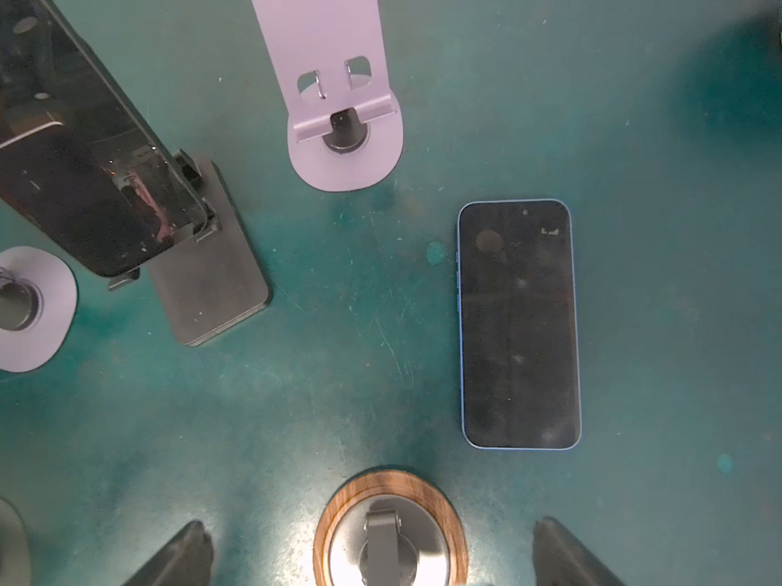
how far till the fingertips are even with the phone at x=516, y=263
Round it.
Roughly 17 cm
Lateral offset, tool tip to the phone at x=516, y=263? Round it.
Right 10 cm
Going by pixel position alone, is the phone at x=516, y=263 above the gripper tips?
Yes
